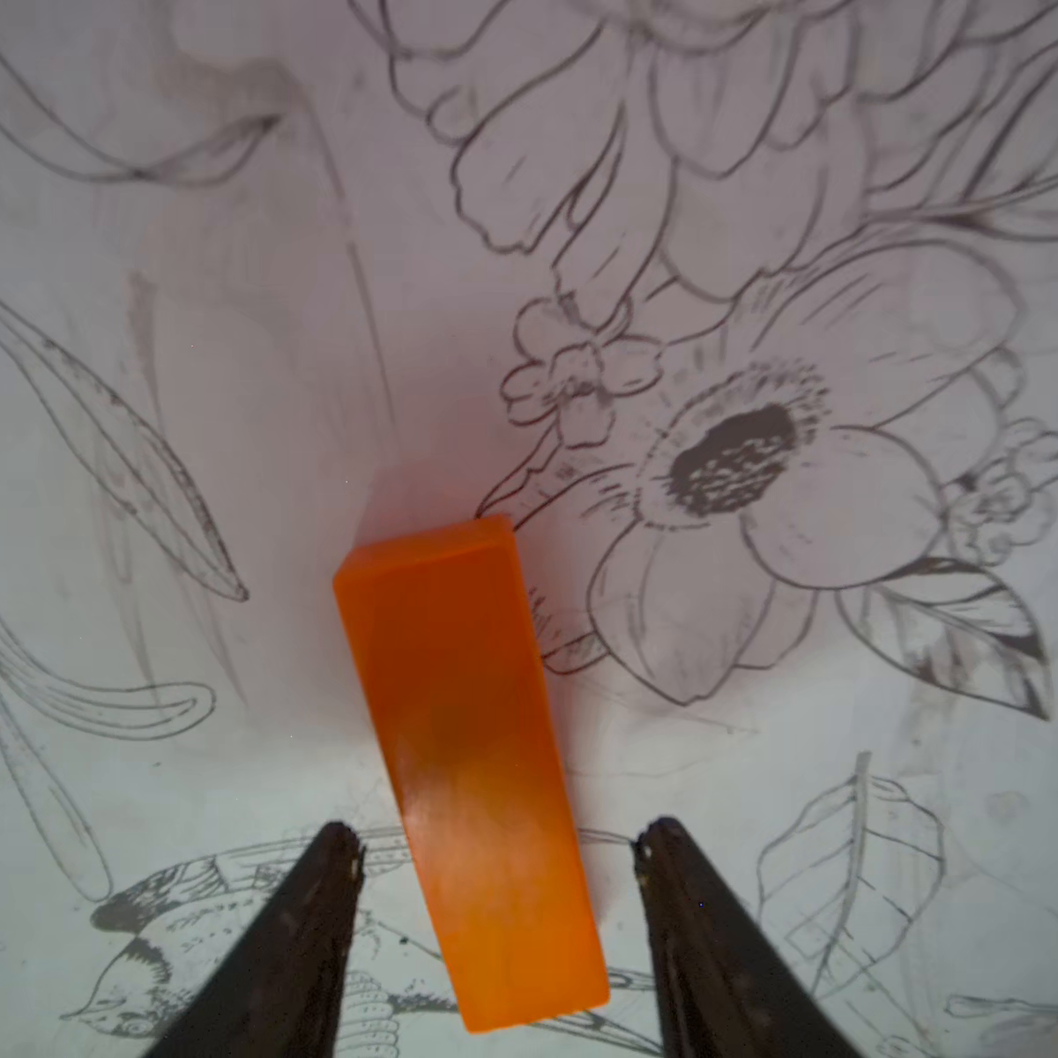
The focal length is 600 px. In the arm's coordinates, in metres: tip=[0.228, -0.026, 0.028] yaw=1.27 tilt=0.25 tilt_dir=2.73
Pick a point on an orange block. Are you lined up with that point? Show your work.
Orange block: pixel (466, 761)
Where the gripper would land: (504, 820)
Error right in the picture ≈ -0.006 m
Error up in the picture ≈ 0.012 m
Picture right, in the arm's axes = (cos(yaw), sin(yaw)) = (cos(1.27), sin(1.27)) = (0.296, 0.955)
Picture up, in the arm's axes = (-sin(yaw), cos(yaw)) = (-0.955, 0.296)
Move = error right * picture right + error up * picture up = -0.006 * (0.296, 0.955) + 0.012 * (-0.955, 0.296) = (-0.013, -0.002) m
Goal = tip + move = (0.228, -0.026) + (-0.013, -0.002) = (0.215, -0.028) m
Length of the move = sqrt((-0.013)^2 + (-0.002)^2) = 0.013 m
Lined up (within 0.02 m)? 0.013 < 0.02, so yes
